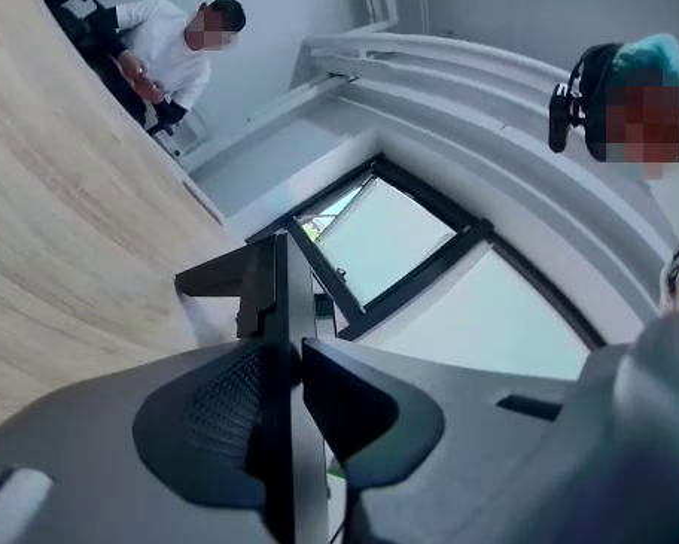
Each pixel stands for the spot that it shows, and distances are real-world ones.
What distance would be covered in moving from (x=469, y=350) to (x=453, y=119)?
49.69 inches

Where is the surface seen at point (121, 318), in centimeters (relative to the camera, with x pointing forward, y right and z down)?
(8.6, -11.2, 3.0)

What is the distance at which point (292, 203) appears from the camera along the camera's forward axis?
1483 mm

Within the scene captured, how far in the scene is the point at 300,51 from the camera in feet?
4.983

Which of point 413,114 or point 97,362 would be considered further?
point 413,114

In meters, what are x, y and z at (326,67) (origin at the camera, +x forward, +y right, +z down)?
(1.536, -0.025, -1.808)

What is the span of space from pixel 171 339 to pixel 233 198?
1487 mm

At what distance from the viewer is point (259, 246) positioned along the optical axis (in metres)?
0.129

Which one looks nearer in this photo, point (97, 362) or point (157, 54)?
point (97, 362)

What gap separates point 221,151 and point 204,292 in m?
1.829

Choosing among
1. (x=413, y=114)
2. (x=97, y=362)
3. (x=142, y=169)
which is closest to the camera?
(x=97, y=362)

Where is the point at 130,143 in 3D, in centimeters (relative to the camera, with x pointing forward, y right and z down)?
(16.1, -23.6, -14.1)

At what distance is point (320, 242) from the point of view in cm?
175.8

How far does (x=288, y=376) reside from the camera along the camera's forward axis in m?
0.103

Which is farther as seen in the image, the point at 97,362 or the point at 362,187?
the point at 362,187

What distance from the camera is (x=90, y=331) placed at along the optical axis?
2.53 inches

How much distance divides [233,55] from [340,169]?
1.429 metres

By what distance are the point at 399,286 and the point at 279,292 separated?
110.3 centimetres

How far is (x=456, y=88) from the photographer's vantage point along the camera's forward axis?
3.045 feet

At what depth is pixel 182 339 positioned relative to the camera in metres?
0.129

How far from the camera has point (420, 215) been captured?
1.488 metres

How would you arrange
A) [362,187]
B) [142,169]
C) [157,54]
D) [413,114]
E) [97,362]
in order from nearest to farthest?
[97,362]
[142,169]
[157,54]
[413,114]
[362,187]

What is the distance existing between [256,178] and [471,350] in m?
1.635
